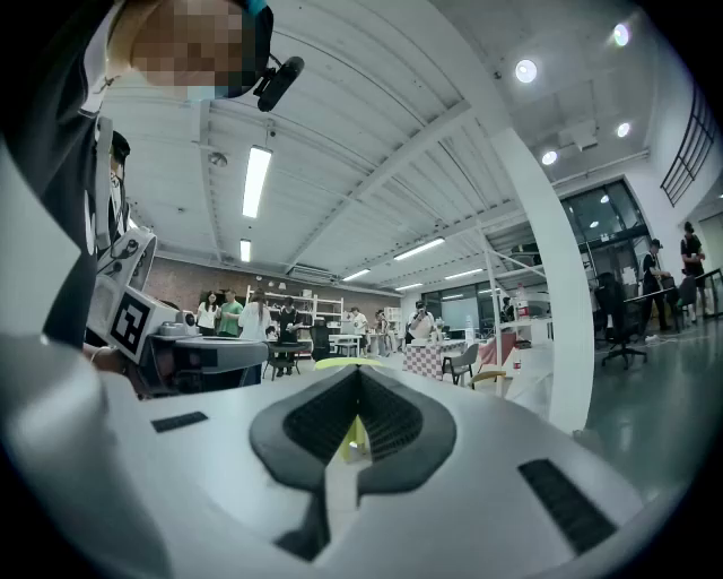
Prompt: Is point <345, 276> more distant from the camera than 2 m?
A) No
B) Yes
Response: B) Yes

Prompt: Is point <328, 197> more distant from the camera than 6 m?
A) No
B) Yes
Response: A) No

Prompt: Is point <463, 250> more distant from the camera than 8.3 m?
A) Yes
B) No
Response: B) No

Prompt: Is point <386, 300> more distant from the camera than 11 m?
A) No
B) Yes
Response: A) No

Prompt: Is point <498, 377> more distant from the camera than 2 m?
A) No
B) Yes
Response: A) No

